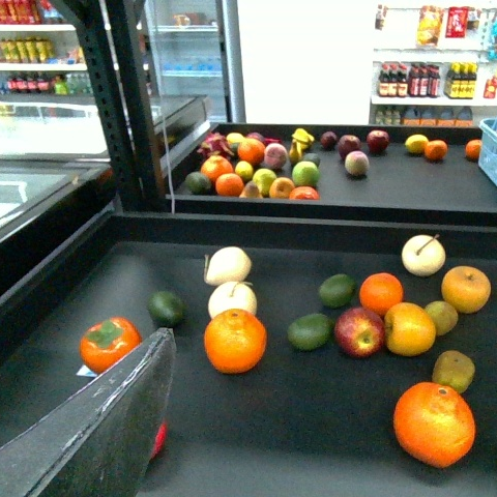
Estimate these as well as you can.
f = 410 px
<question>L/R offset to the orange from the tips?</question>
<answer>140 mm to the right</answer>
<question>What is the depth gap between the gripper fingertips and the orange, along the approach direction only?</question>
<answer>235 mm</answer>
